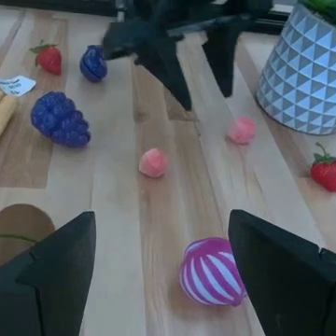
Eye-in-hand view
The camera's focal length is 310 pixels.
Left or right of the claw is the strawberry at <50, 58>?
left
